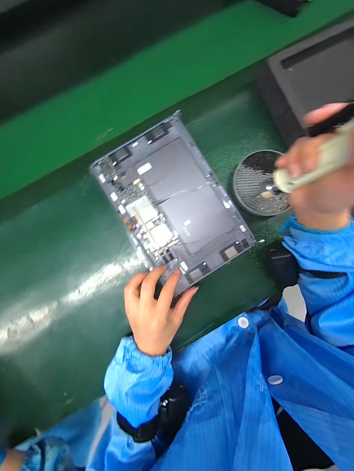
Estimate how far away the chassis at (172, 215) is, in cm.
27.4
